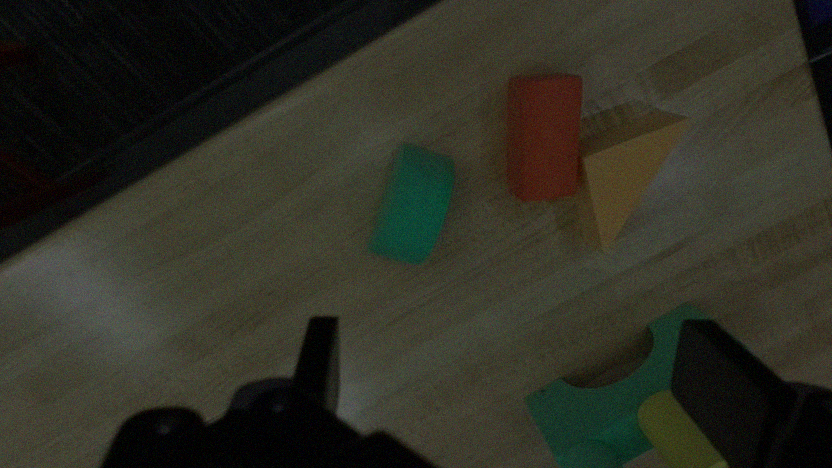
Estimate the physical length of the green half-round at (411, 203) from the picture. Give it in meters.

0.077 m

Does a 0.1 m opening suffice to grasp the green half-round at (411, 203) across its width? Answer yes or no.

yes

